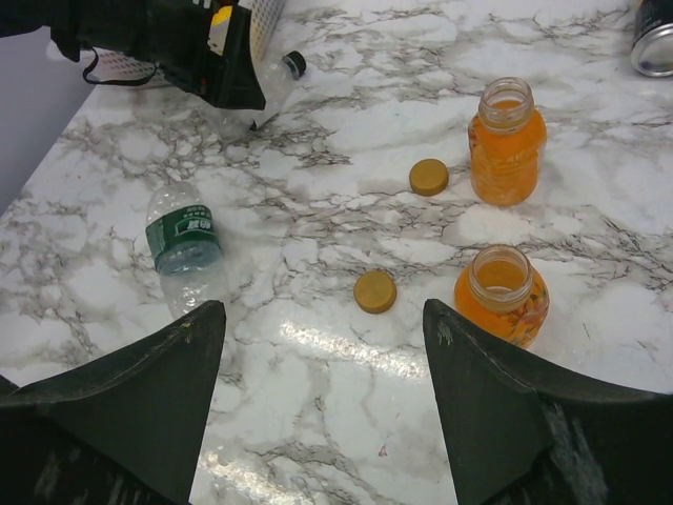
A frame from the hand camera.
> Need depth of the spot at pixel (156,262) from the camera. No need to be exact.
Around 0.44 m.
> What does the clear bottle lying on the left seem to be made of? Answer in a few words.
Clear plastic
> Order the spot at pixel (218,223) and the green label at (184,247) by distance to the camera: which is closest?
The green label at (184,247) is the nearer one.
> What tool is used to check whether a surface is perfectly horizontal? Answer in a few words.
A spirit level
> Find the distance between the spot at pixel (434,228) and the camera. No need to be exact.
It's 0.41 m away.
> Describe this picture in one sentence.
A robot gripper looks down on a marbled white surface with open orange bottles, two round yellowish caps and clear plastic bottles, while another dark gripper reaches in at the top left.
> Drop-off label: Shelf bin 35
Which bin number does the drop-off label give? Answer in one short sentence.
The label gives bin number 35.
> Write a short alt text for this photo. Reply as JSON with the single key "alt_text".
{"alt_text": "Bottles and loose caps on a marble-patterned table, seen from a robot's gripper"}
